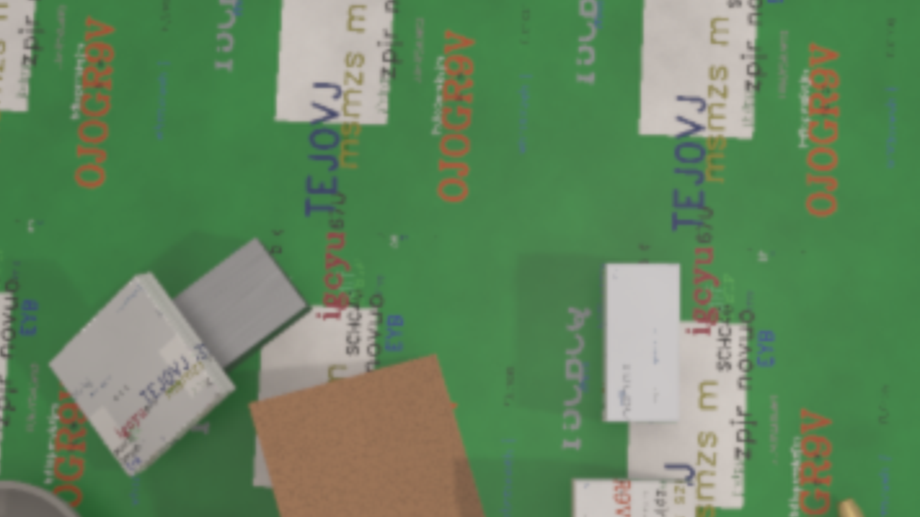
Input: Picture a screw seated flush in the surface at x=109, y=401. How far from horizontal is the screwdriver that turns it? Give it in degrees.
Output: Approx. 65 degrees
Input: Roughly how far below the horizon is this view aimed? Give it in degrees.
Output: Approx. 81 degrees
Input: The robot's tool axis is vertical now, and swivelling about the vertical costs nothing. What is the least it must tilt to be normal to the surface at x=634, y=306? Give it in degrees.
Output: Approx. 0 degrees
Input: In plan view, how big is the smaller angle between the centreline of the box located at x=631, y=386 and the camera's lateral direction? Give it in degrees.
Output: Approx. 89 degrees
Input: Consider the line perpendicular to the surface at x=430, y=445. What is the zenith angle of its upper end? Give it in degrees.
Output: Approx. 25 degrees
